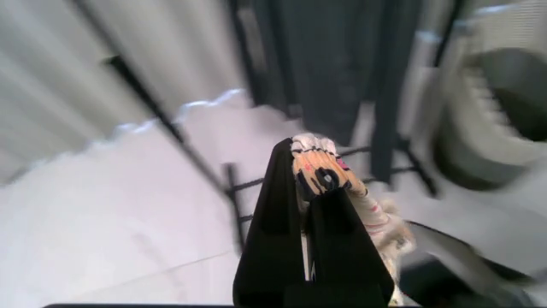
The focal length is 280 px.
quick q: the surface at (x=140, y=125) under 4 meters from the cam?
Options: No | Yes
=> Yes
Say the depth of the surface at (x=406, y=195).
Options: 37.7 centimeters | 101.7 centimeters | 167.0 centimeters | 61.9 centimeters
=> 101.7 centimeters
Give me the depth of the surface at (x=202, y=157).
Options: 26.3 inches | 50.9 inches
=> 50.9 inches
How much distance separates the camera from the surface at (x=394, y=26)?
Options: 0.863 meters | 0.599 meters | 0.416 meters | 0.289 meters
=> 0.416 meters
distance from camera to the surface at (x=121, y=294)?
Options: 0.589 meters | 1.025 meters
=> 1.025 meters
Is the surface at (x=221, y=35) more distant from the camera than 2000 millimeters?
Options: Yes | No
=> No
